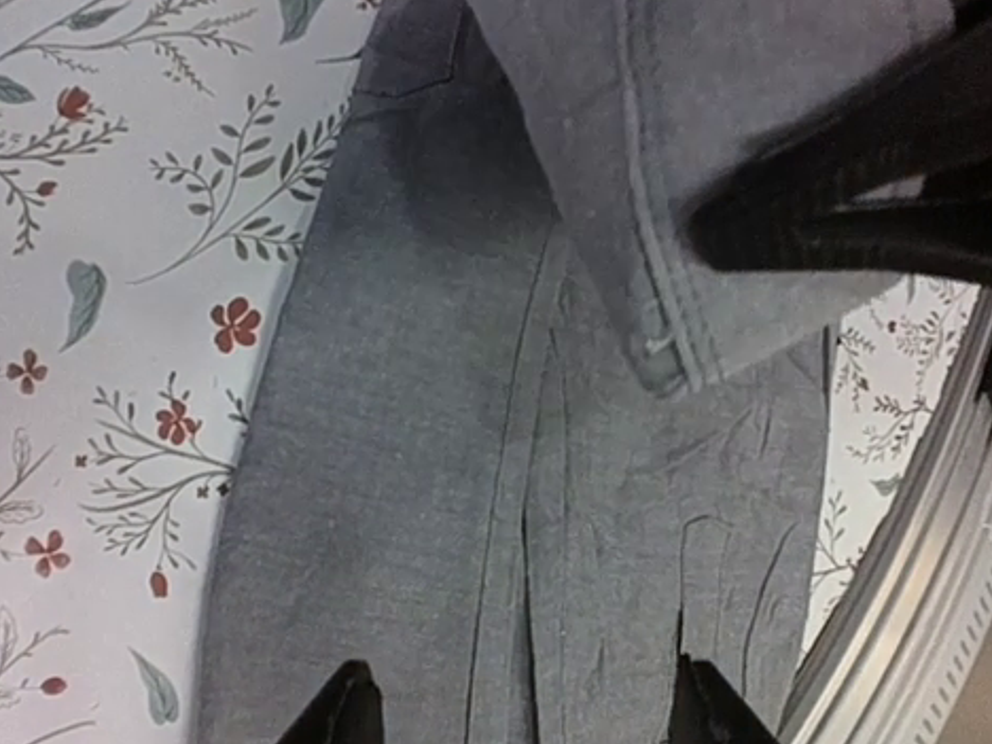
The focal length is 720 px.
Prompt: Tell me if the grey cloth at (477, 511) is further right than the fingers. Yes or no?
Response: No.

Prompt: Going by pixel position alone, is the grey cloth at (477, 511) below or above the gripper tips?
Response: In the picture, the grey cloth at (477, 511) is above the gripper tips.

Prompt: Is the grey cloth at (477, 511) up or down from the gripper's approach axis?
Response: To aim directly at the grey cloth at (477, 511), the end effector must shift, in its own frame, down.

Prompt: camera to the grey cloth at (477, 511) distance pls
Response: Seen from the camera, the grey cloth at (477, 511) lies at a depth of 9.4 inches.

